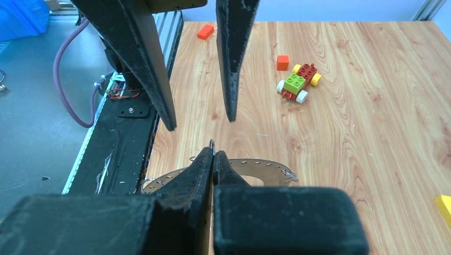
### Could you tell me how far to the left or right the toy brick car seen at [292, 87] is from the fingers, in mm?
right: 145 millimetres

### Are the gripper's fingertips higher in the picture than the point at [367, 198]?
yes

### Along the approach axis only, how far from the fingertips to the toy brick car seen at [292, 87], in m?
about 0.275 metres

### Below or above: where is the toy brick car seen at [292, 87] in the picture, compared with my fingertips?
above

